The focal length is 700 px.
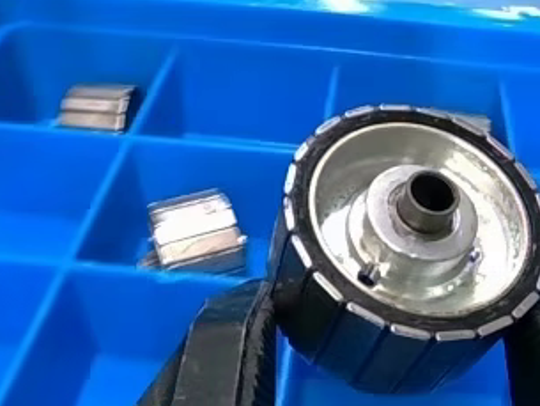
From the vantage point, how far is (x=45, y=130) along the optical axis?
0.637 ft

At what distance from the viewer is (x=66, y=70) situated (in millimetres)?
231

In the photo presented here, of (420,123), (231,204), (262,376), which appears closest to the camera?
(262,376)

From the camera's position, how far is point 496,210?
0.094 meters

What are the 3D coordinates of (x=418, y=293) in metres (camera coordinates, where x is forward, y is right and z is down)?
(0.085, 0.018, 0.011)

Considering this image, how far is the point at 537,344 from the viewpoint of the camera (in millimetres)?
81

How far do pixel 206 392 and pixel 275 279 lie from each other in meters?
0.029

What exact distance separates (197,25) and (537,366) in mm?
165

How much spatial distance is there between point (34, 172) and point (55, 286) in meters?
0.057

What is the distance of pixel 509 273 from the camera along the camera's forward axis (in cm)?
8.7

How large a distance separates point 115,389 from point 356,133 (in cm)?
10.2

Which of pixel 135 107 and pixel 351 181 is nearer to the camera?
pixel 351 181

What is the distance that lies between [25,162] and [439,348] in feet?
0.496

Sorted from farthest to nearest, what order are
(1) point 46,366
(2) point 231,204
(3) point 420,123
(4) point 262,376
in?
(2) point 231,204 → (1) point 46,366 → (3) point 420,123 → (4) point 262,376

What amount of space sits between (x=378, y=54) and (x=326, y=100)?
0.072 feet

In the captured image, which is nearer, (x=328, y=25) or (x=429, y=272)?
(x=429, y=272)

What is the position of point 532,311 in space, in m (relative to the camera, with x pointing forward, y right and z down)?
(0.085, 0.032, 0.013)

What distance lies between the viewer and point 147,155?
0.634 feet

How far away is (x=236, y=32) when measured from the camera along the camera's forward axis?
0.711 ft

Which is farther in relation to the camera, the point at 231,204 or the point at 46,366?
the point at 231,204

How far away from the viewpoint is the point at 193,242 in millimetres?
175

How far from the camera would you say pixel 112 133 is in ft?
0.635

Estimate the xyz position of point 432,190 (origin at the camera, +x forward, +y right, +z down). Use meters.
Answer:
(0.088, 0.021, -0.001)
